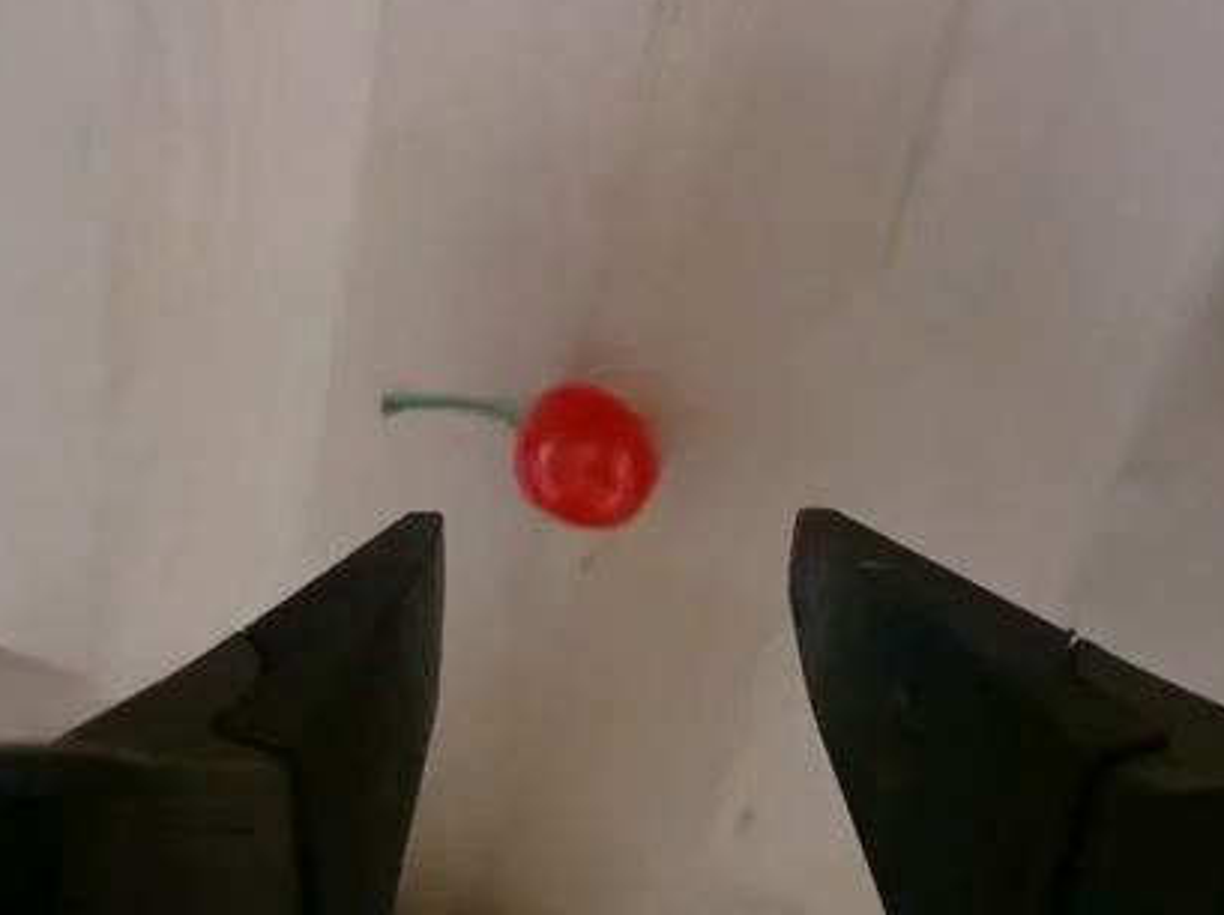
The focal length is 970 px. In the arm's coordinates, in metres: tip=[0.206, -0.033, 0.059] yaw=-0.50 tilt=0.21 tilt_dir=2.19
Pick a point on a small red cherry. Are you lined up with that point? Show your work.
Small red cherry: at (582, 456)
Going straight down, the gripper lands at: (627, 427)
Offset right in the picture ≈ -0.007 m
Offset up in the picture ≈ -0.005 m
Picture right, in the arm's axes = (cos(yaw), sin(yaw)) = (cos(-0.50), sin(-0.50)) = (0.878, -0.479)
Picture up, in the arm's axes = (-sin(yaw), cos(yaw)) = (0.479, 0.878)
Move = offset right × picture right + offset up × picture up = -0.007 × (0.878, -0.479) + (-0.005) × (0.479, 0.878) = (-0.009, -0.001) m
Goal = tip + move = (0.206, -0.033) + (-0.009, -0.001) = (0.197, -0.034) m
Distance to move = √((-0.009)² + (-0.001)²) = 0.009 m
Lined up (within 0.02 m)? 0.009 < 0.02, so yes
